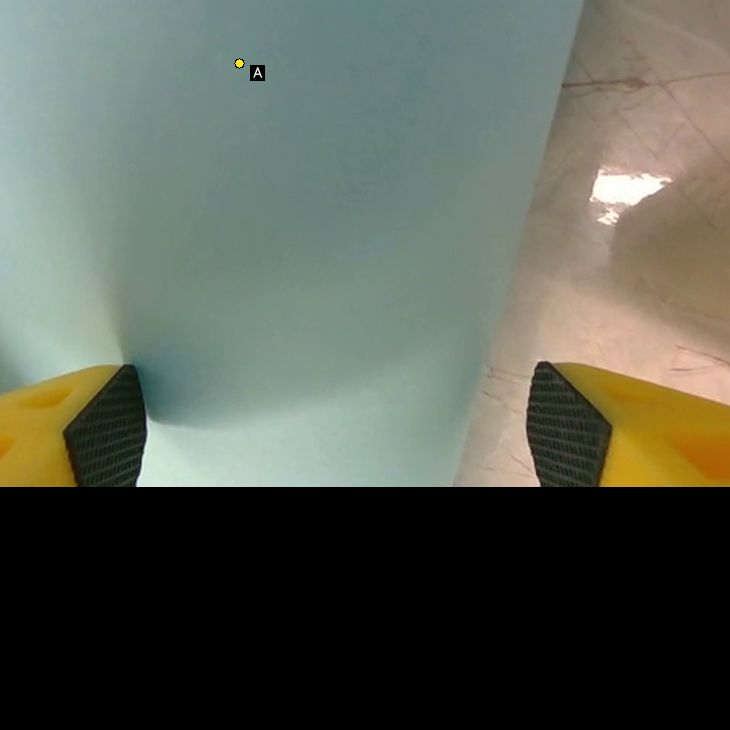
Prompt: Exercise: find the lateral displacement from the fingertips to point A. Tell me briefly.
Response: Best guess: 13 mm left.

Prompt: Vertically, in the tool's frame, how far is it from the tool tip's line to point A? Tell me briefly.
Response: 47 mm up.

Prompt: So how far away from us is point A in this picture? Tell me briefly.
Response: It's roughly 82 mm from the lens.

